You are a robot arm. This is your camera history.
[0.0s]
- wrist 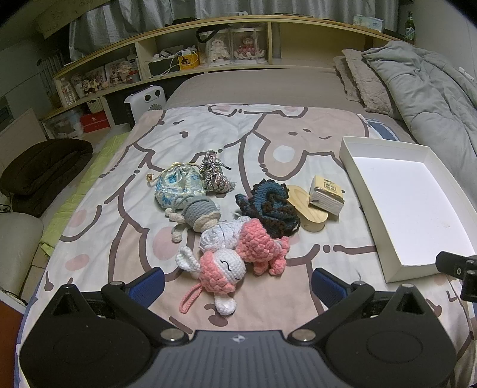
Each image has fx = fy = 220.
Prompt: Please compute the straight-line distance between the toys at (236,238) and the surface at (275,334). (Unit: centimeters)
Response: Around 21.0 centimetres, point to point.

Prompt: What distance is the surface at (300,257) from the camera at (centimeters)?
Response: Close to 28.9 centimetres.

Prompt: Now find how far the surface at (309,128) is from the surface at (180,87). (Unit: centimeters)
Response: Around 62.8 centimetres.

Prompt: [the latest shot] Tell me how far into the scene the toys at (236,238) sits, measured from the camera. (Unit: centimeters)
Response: Roughly 27.0 centimetres.

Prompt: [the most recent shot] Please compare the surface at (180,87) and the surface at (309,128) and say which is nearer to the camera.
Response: That would be the surface at (309,128).

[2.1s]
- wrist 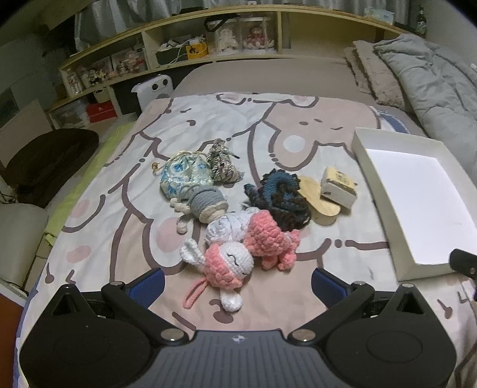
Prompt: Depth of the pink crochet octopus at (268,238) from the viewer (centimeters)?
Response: The camera is 22.3 centimetres from the pink crochet octopus at (268,238).

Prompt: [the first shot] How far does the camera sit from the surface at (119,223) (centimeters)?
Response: Roughly 32.8 centimetres from the viewpoint.

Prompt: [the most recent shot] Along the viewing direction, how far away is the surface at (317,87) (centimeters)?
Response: 65.2 centimetres.

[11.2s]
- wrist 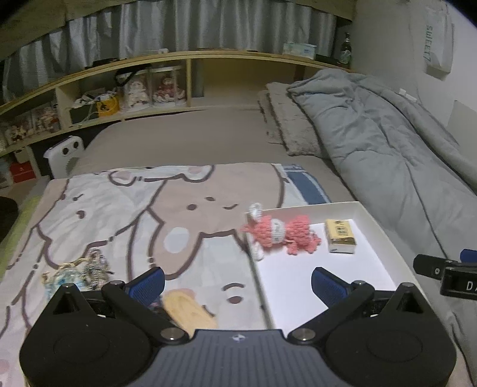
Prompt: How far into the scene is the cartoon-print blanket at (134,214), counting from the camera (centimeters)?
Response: Roughly 44.1 centimetres.

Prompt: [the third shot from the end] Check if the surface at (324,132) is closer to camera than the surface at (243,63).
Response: yes

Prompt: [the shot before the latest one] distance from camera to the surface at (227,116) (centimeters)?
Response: It's about 51.2 centimetres away.

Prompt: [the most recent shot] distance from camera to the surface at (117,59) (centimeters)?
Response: The camera is 74.2 centimetres from the surface at (117,59).

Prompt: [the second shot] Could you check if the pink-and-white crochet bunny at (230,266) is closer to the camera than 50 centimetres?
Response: yes

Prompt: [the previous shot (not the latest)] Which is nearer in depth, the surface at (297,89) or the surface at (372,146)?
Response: That's the surface at (372,146).

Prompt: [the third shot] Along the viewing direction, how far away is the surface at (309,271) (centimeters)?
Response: Roughly 36.1 centimetres.

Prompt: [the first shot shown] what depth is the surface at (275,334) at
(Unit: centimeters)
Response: Roughly 6.0 centimetres.

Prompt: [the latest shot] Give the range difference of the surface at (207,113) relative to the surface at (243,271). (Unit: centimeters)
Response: By about 54.6 centimetres.

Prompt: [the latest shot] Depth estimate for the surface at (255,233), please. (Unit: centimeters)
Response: The surface at (255,233) sits about 38.3 centimetres away.

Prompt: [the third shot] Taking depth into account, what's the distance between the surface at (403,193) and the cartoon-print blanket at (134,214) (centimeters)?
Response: roughly 62.4 centimetres

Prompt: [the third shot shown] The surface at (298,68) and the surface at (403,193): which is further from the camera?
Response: The surface at (298,68) lies farther out.

